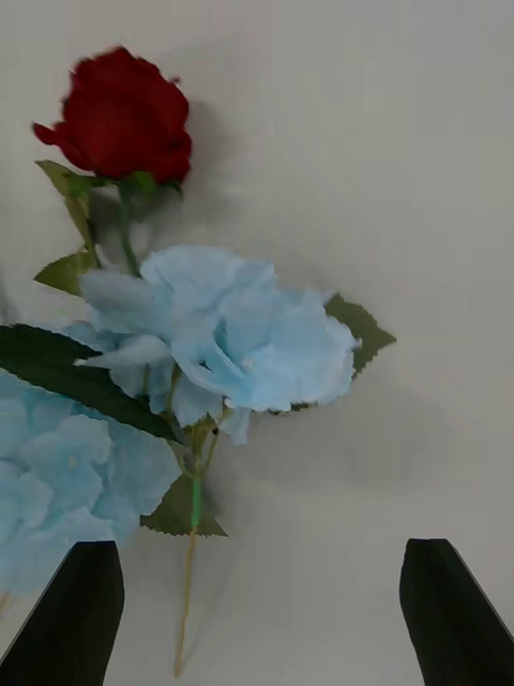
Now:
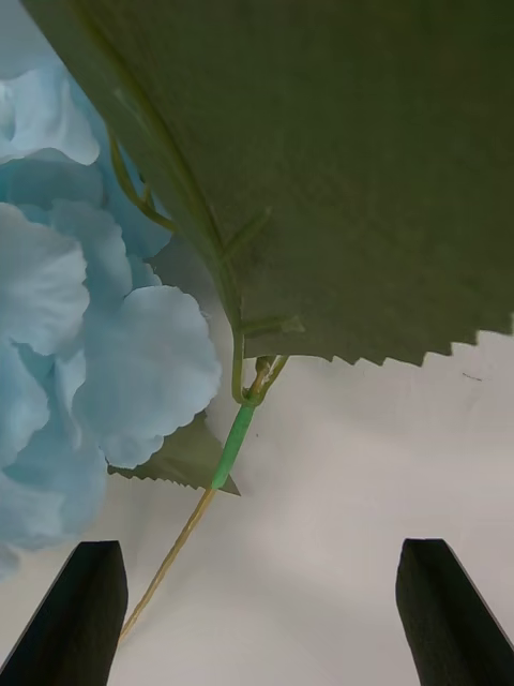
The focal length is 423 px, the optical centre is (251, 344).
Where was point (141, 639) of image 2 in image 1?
[197, 652]
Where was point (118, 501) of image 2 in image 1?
[170, 551]
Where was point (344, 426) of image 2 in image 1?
[280, 487]
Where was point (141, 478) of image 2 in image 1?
[180, 534]
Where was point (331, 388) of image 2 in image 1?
[267, 465]
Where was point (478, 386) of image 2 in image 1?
[346, 452]
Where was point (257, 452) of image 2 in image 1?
[237, 510]
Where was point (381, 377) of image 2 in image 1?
[292, 455]
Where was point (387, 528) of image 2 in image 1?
[322, 553]
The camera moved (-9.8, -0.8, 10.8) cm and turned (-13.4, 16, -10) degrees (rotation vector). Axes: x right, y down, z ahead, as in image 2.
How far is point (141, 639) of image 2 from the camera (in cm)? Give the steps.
In image 1: (197, 652)
Lens distortion: too large to triangulate
Depth ≈ 18.6 cm
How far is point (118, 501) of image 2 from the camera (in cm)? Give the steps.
In image 1: (170, 551)
Lens distortion: small
Corrected for the turn = (170, 551) rotated by (13.4, -16, 10) degrees = (21, 427)
Parallax in x = 21 - 118 = -97 px
Pixels from centre = 21 - 251 = -230 px
Depth = (focal length × move right - pixels from centre × move ahead) / parallax = (423 × (-9.8) - (-230) × 10.8) / (-97) = (-4145.4 - (-2484)) / (-97) = -1661.4 / (-97) = 17.1 cm
